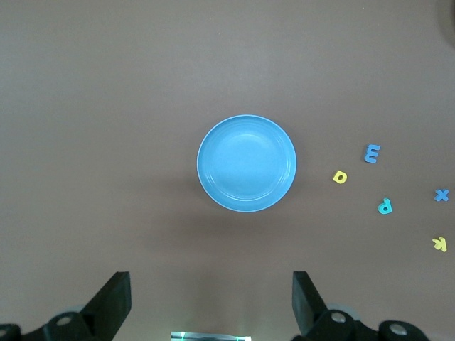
the blue plate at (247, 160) lateral offset from the fingertips (cm; count right as positive):
+4
TCP to the blue plate along tool axis (cm):
41
